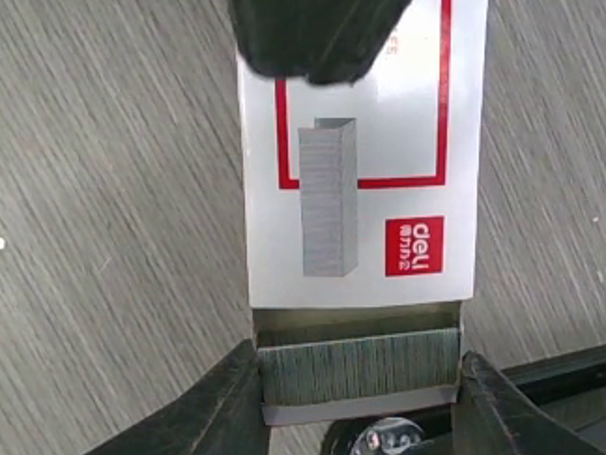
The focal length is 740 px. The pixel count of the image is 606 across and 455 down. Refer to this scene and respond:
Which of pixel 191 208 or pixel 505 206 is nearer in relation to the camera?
pixel 191 208

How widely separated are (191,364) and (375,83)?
0.14m

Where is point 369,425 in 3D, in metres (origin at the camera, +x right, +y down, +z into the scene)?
(0.022, 0.064, 0.232)

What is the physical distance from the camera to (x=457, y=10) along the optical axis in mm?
111

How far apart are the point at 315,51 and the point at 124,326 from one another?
166 millimetres

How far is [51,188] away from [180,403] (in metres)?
0.13

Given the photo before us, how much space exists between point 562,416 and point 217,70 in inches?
5.79

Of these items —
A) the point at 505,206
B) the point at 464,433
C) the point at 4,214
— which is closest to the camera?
the point at 464,433

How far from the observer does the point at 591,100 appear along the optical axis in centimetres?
26.9

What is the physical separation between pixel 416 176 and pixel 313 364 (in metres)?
0.04

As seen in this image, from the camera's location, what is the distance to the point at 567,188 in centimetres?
26.4

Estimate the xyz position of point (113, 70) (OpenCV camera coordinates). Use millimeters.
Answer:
(-55, -46, 224)

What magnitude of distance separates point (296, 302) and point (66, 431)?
12.4cm

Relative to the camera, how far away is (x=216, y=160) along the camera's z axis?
0.757 feet

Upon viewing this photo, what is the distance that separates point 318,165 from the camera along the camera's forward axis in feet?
0.38

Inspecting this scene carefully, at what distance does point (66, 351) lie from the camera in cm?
21.7

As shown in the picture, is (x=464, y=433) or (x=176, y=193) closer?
(x=464, y=433)

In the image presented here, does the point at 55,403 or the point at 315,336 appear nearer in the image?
the point at 315,336

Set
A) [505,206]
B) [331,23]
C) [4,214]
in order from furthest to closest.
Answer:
1. [505,206]
2. [4,214]
3. [331,23]

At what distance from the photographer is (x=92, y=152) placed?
8.72 inches

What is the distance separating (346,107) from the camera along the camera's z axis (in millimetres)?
114

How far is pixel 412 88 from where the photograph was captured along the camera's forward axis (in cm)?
11.4

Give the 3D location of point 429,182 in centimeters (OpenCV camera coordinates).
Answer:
(2.1, -0.7, 11.8)
